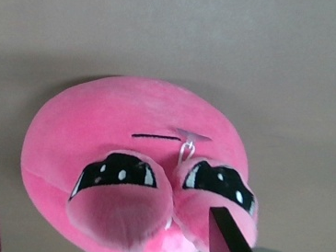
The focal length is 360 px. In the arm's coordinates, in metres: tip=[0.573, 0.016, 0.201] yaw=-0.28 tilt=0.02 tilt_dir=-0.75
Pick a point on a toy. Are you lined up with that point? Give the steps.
Toy: at (126, 130)
Spot straight below the gripper: (106, 193)
Error right in the picture ≈ 0.012 m
Error up in the picture ≈ 0.020 m
Picture right, in the arm's axes = (cos(yaw), sin(yaw)) = (cos(-0.28), sin(-0.28)) = (0.961, -0.276)
Picture up, in the arm's axes = (-sin(yaw), cos(yaw)) = (0.276, 0.961)
Move = error right × picture right + error up × picture up = 0.012 × (0.961, -0.276) + 0.020 × (0.276, 0.961) = (0.017, 0.016) m
Target = tip + move = (0.573, 0.016) + (0.017, 0.016) = (0.590, 0.032) m
Length of the move = √(0.017² + 0.016²) = 0.023 m
Lined up (within 0.02 m)? 0.023 ≥ 0.02, so no
